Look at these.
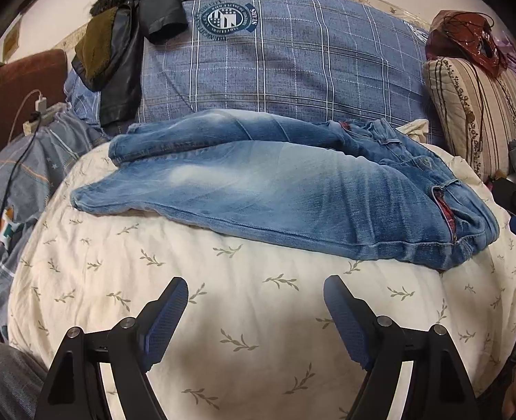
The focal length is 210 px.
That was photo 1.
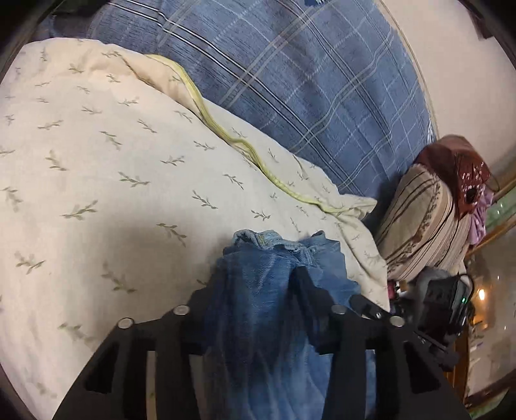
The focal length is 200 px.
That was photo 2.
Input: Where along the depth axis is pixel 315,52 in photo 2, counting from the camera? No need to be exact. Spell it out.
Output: nine inches
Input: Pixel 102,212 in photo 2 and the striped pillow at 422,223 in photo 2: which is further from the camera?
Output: the striped pillow at 422,223 in photo 2
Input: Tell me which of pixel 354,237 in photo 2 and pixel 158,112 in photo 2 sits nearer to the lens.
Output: pixel 158,112 in photo 2
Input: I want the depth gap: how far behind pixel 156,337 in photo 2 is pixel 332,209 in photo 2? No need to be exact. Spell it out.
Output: thirteen inches
